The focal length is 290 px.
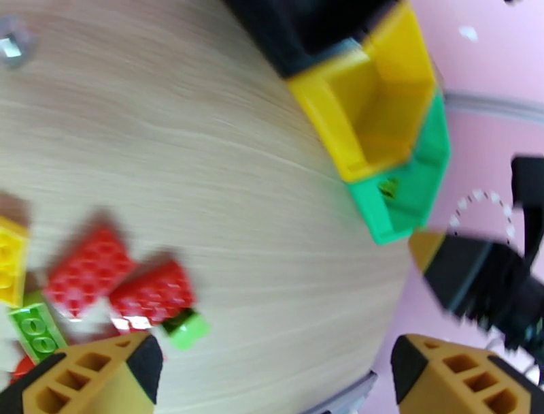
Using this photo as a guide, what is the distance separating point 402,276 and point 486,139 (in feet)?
1.270

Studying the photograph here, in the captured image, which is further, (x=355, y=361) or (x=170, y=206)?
(x=355, y=361)

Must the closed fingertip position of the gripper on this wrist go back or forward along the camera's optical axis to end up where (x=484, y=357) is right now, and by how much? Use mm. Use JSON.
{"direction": "back", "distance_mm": 29}

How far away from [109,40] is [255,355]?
0.323 meters

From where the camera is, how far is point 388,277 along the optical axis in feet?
1.566

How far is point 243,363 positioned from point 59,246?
0.735ft

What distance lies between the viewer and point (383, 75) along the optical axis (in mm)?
322

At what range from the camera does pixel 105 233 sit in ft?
0.491

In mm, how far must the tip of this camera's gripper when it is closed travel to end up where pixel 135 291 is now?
124

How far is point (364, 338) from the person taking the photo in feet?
1.571

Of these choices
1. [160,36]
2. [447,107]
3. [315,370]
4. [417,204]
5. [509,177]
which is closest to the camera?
[160,36]

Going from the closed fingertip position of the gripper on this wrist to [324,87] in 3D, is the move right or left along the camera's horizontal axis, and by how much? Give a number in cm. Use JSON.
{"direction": "right", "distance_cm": 3.7}

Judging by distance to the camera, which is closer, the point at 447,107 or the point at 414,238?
the point at 414,238

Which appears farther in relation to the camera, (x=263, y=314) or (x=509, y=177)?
(x=509, y=177)

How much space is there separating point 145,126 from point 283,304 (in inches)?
8.80

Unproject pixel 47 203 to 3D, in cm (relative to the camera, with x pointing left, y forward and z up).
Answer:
(14.2, 13.4, 0.6)

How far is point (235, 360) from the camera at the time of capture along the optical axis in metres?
0.271

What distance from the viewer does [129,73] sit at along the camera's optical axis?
0.151m

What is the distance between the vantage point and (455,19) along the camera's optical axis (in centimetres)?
30.2

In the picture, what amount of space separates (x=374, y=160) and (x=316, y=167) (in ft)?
0.194

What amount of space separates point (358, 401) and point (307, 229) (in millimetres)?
585

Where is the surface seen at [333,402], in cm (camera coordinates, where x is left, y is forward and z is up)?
(-12.2, 47.7, -38.7)

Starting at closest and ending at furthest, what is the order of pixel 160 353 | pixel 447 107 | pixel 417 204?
1. pixel 160 353
2. pixel 417 204
3. pixel 447 107

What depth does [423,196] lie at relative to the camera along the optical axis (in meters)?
0.343

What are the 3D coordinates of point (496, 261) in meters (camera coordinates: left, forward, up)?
(-0.147, 0.140, -0.032)

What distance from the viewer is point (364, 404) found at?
0.626 m

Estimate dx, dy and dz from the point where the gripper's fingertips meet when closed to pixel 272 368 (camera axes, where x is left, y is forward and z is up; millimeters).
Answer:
(4, 225, -144)
